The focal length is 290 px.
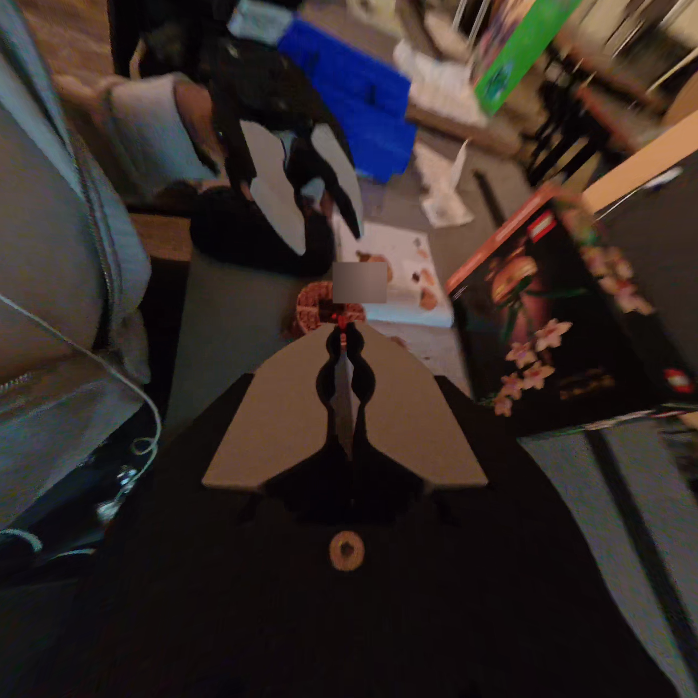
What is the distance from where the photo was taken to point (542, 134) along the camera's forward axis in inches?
92.57

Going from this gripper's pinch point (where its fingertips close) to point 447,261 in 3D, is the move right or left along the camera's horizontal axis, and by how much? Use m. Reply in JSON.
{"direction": "right", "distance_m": 0.177}

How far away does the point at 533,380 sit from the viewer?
0.327 m

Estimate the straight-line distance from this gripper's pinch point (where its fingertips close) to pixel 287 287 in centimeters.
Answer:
26.2

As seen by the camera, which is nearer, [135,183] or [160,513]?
[160,513]

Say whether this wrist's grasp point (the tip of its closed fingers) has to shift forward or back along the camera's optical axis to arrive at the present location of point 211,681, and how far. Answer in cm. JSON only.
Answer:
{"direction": "back", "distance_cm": 10.6}

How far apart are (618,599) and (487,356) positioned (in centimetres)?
32.1

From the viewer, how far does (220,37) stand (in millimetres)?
201

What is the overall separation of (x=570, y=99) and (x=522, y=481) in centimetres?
301.2

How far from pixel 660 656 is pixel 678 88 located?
10.859 ft

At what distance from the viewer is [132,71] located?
832 millimetres

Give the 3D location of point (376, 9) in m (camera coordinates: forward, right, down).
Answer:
(0.860, 0.082, -0.996)

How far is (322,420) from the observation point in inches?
3.07

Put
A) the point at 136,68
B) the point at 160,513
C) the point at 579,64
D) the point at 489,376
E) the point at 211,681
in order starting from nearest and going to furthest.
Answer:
the point at 211,681 → the point at 160,513 → the point at 489,376 → the point at 136,68 → the point at 579,64

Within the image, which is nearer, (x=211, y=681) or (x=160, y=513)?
(x=211, y=681)

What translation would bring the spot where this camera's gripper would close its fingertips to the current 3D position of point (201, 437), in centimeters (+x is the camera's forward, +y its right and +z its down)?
(-7.0, -3.6, 3.3)

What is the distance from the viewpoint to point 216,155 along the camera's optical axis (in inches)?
10.52

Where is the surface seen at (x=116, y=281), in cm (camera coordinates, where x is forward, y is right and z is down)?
(22.2, -17.7, -5.1)

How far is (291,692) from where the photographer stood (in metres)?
0.036

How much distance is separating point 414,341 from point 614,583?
0.378m

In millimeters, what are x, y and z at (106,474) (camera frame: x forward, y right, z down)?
(316, -261, 135)

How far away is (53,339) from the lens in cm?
18.0

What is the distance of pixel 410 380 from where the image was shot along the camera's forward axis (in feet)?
0.302

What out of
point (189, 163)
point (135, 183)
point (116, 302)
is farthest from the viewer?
point (135, 183)

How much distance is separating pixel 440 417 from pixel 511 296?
34.6 centimetres

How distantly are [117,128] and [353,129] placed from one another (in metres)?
0.342

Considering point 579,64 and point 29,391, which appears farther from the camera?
point 579,64
